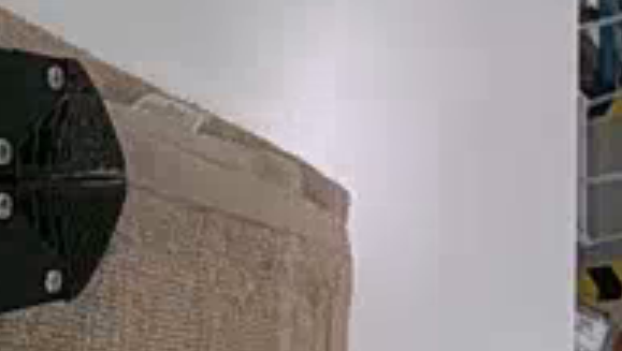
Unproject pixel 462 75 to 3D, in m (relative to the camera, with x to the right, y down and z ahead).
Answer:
(0.091, -0.060, 0.415)

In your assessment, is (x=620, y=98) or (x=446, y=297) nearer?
(x=446, y=297)

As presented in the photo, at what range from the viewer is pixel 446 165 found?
1.260ft

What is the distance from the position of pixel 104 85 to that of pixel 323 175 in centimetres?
10.3

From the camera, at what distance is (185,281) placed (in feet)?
0.783

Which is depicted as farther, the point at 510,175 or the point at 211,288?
the point at 510,175

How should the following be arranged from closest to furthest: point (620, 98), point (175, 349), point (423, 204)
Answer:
1. point (175, 349)
2. point (423, 204)
3. point (620, 98)

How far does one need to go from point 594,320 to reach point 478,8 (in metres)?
1.751

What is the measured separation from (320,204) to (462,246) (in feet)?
0.388

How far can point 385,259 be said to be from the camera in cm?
33.2

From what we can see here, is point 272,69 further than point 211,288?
Yes

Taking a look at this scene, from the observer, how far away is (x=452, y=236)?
37.3cm

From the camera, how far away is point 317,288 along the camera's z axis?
0.284 metres

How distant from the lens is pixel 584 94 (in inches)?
96.52

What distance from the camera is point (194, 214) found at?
0.805 ft

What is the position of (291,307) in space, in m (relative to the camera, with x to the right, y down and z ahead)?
(-0.007, 0.051, 0.271)

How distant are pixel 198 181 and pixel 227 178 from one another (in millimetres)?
14

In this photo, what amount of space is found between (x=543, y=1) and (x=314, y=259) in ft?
1.102

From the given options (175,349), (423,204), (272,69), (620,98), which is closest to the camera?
(175,349)

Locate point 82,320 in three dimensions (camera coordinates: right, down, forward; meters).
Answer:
(-0.067, 0.043, 0.212)

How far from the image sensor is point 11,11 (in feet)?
0.724

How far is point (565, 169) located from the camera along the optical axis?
1.586 feet

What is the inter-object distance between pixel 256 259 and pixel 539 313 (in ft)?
0.753
